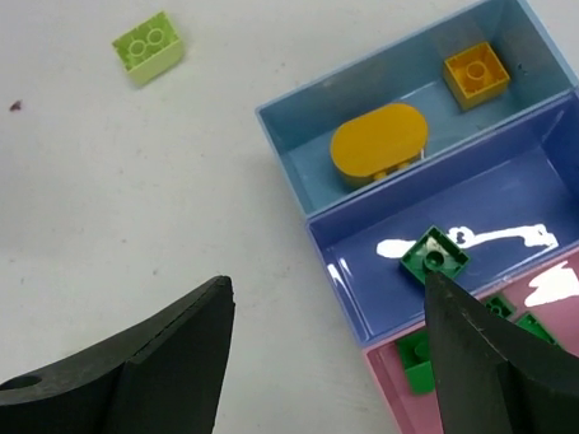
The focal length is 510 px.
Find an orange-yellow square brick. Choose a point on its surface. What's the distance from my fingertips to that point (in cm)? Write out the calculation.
Where the fingertips would meet: at (328, 285), depth ≈ 14.9 cm
Orange-yellow square brick: at (475, 73), depth ≈ 33.8 cm
Ahead = object depth - fingertip depth = 33.8 - 14.9 = 18.9 cm
Right of the fingertips ≈ 9.2 cm
Down from the fingertips ≈ -11.8 cm
Distance = √(ahead² + right² + down²) = √(18.9² + 9.2² + (-11.8)²) = 24.1 cm
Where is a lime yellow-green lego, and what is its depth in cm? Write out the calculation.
Position in the image: (153, 47)
Edges: (124, 65), (175, 33)
Apparent size = √((175 - 124)² + (65 - 33)²) = 60 px
True size ≈ 4.6 cm
Depth = focal length × true size / apparent size = 510 × 4.6 / 60 = 39.1 cm
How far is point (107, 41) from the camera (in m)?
0.40
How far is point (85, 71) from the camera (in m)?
0.40
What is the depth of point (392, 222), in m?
0.34
